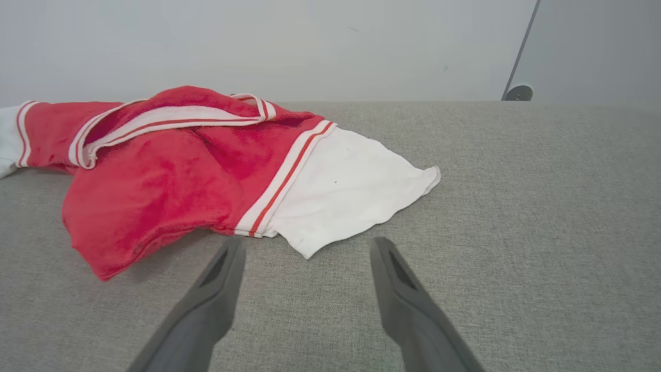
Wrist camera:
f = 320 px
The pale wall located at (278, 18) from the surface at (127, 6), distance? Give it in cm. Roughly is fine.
24cm
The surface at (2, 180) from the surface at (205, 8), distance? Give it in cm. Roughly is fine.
36cm
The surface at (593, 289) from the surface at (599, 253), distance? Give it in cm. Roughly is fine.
3cm
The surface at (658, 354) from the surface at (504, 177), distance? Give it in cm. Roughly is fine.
14cm
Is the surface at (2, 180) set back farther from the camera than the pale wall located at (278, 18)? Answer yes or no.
no
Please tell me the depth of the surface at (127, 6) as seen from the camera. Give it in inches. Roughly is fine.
19in
